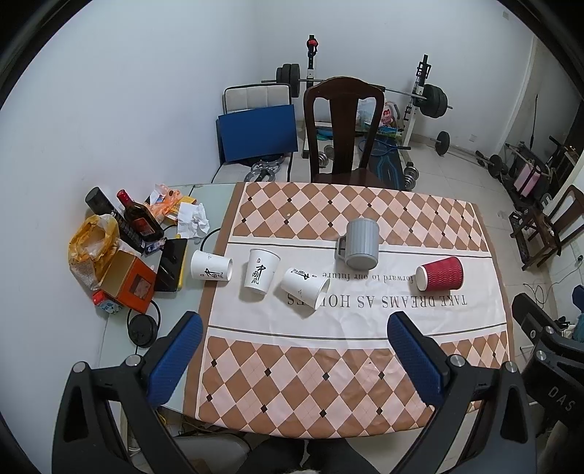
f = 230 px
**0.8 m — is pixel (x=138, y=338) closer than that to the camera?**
yes

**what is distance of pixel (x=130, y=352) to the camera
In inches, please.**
16.3 in

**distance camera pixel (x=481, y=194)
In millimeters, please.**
1702 mm

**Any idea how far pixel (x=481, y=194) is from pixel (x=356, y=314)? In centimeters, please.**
233.9 cm

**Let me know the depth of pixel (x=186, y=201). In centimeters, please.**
65.1 cm

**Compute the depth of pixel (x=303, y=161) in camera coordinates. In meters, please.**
1.895 m

